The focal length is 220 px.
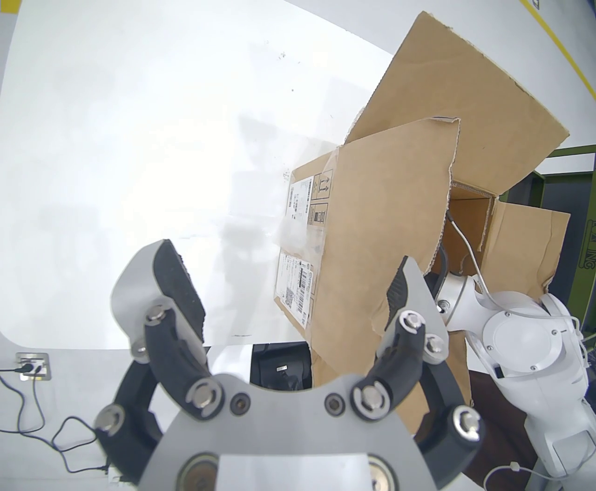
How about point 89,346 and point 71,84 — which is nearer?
point 71,84

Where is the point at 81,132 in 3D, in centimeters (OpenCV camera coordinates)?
(-28.3, -15.7, 28.0)

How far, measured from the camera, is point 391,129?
182 millimetres

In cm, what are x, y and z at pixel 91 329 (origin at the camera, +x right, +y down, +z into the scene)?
(-30.2, 12.4, 32.1)

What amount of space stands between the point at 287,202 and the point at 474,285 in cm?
29.6

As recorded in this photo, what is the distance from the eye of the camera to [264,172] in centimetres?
37.5

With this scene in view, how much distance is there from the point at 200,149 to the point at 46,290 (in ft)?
0.993

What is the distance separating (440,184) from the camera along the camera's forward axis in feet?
0.485

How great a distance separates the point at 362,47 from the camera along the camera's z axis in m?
0.397

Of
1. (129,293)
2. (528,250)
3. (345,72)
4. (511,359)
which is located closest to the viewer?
(129,293)

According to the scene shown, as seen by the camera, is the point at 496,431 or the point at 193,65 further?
the point at 496,431

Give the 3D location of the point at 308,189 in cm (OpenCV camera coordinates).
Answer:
(2.6, -8.1, 30.6)

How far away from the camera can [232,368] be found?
0.413 metres

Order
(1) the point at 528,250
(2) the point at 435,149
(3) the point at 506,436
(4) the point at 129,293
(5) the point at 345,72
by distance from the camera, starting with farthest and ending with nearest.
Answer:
1. (3) the point at 506,436
2. (5) the point at 345,72
3. (1) the point at 528,250
4. (2) the point at 435,149
5. (4) the point at 129,293

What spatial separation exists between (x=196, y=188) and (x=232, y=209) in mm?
63

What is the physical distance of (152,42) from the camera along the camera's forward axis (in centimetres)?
29.0

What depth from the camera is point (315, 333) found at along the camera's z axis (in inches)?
10.10

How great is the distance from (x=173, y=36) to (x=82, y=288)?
39.1 cm

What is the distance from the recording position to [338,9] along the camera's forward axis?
1.271 feet

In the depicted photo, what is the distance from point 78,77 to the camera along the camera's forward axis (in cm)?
26.8

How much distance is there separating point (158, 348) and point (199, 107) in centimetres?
36.6

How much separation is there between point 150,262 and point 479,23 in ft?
3.364

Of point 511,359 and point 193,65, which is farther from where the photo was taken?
point 193,65
